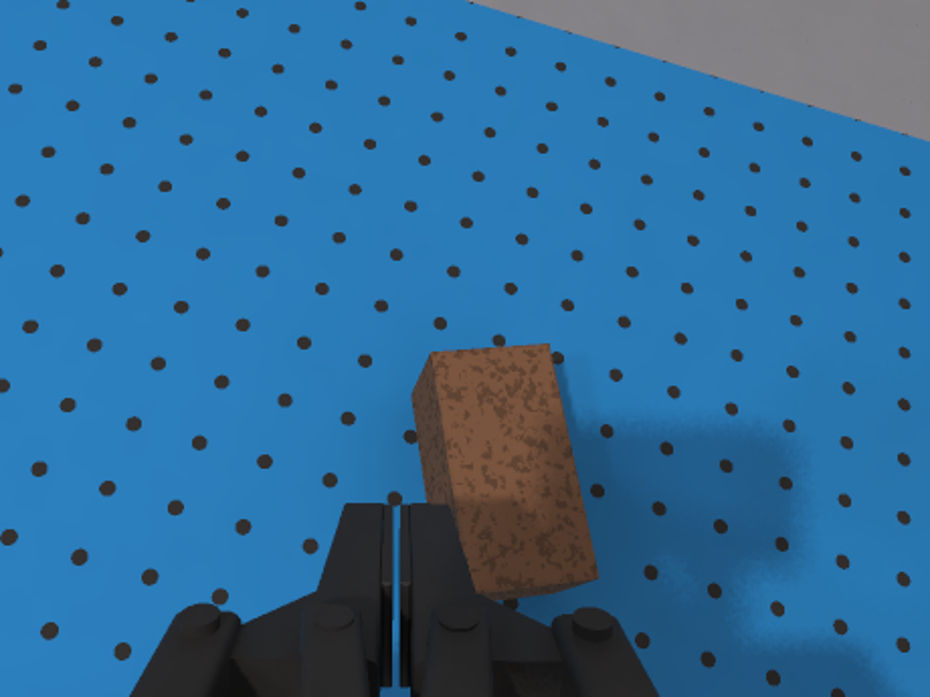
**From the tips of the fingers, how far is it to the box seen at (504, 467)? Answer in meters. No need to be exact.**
0.08 meters.

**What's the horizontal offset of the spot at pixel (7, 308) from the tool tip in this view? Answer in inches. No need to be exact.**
4 inches to the left.

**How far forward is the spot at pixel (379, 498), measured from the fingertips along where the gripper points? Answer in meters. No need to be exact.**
0.10 meters.

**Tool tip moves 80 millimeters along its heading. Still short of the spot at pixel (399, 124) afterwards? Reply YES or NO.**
YES.

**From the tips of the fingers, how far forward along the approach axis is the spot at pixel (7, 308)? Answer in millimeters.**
115 millimeters.

